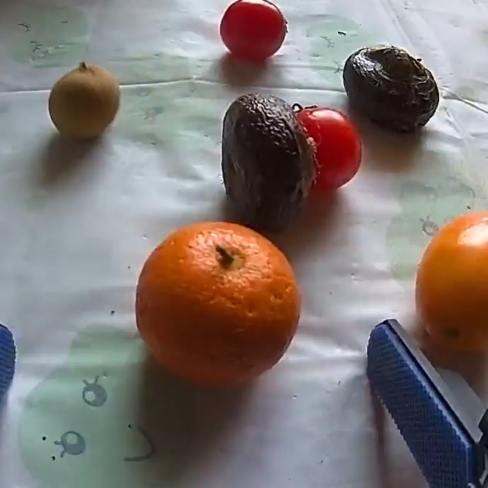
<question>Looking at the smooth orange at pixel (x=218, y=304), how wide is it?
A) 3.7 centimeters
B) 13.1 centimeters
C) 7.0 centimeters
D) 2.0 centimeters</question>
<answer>A</answer>
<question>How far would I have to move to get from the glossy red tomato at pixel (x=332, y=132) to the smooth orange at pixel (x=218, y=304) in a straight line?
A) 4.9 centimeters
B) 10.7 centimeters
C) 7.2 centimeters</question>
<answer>C</answer>
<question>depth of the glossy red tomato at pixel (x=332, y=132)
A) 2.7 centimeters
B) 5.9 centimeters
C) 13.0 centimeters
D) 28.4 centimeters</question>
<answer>C</answer>
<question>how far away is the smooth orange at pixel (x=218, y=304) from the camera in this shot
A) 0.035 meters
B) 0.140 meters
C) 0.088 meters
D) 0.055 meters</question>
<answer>C</answer>
